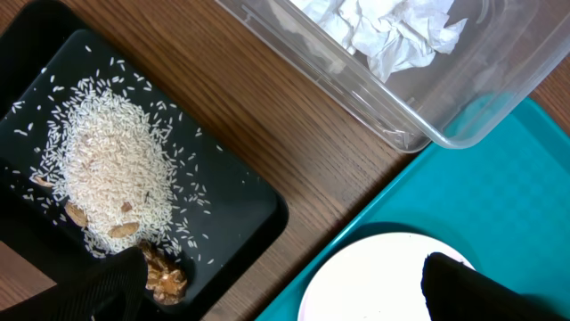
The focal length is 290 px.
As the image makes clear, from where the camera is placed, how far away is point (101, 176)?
0.896ft

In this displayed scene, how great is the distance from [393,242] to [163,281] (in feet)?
0.74

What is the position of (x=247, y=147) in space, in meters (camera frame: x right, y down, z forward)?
(-0.038, -0.014, 0.280)

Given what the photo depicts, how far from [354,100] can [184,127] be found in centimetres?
16.2

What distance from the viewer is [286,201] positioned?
28.7 cm

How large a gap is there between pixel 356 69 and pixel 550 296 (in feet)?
1.09

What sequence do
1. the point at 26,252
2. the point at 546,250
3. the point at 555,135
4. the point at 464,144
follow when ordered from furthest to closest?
the point at 546,250 → the point at 555,135 → the point at 26,252 → the point at 464,144

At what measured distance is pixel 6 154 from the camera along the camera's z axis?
271mm

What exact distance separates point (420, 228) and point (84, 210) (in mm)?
332

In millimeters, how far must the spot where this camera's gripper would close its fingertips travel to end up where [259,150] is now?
193

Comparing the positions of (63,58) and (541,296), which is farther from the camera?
(541,296)

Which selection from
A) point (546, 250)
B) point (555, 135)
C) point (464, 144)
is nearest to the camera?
point (464, 144)

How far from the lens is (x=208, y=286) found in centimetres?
29.2

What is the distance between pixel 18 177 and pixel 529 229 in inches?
20.08

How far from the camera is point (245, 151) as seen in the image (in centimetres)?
28.1

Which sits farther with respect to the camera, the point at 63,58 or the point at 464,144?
the point at 63,58

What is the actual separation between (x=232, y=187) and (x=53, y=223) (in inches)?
6.98

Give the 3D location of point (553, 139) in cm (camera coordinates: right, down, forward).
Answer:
(26.0, -2.2, 27.8)

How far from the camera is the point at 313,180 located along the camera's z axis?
285 mm

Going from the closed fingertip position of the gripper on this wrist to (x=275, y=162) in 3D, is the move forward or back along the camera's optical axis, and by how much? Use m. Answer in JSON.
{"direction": "forward", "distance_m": 0.187}

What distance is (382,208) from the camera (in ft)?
0.94

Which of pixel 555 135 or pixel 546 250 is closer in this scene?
pixel 555 135

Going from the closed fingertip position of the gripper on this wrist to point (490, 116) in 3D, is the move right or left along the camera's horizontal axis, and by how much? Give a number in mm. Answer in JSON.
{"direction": "right", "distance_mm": 127}

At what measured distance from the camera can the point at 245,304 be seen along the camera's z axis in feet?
0.98

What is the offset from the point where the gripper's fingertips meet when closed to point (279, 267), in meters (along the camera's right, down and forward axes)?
(-0.006, 0.073, 0.199)

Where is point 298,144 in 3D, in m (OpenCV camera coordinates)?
(0.012, -0.017, 0.281)

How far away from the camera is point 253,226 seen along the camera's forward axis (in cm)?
28.8
